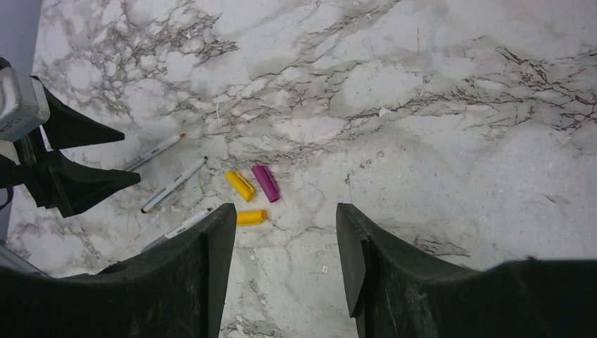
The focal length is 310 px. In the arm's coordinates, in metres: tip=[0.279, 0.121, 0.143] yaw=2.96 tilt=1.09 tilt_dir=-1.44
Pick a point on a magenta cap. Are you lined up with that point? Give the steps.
Magenta cap: at (260, 170)
Going straight down, the gripper lands at: (367, 208)
Gap right in the image ≈ -0.107 m
Gap up in the image ≈ 0.038 m
Image right, in the arm's axes = (cos(yaw), sin(yaw)) = (cos(2.96), sin(2.96)) = (-0.984, 0.181)
Image up, in the arm's axes = (-sin(yaw), cos(yaw)) = (-0.181, -0.984)
Move = gap right × image right + gap up × image up = -0.107 × (-0.984, 0.181) + 0.038 × (-0.181, -0.984) = (0.098, -0.057) m
New position = tip + move = (0.279, 0.121) + (0.098, -0.057) = (0.377, 0.064) m
Distance to move = √(0.098² + (-0.057)²) = 0.113 m
Lined up (within 0.02 m)? 0.113 ≥ 0.02, so no
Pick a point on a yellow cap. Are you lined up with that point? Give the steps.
Yellow cap: at (243, 186)
Going straight down, the gripper lands at: (367, 208)
Gap right in the image ≈ -0.128 m
Gap up in the image ≈ 0.023 m
Image right, in the arm's axes = (cos(yaw), sin(yaw)) = (cos(2.96), sin(2.96)) = (-0.984, 0.181)
Image up, in the arm's axes = (-sin(yaw), cos(yaw)) = (-0.181, -0.984)
Move = gap right × image right + gap up × image up = -0.128 × (-0.984, 0.181) + 0.023 × (-0.181, -0.984) = (0.122, -0.046) m
New position = tip + move = (0.279, 0.121) + (0.122, -0.046) = (0.401, 0.075) m
Distance to move = √(0.122² + (-0.046)²) = 0.130 m
Lined up (within 0.02 m)? 0.130 ≥ 0.02, so no
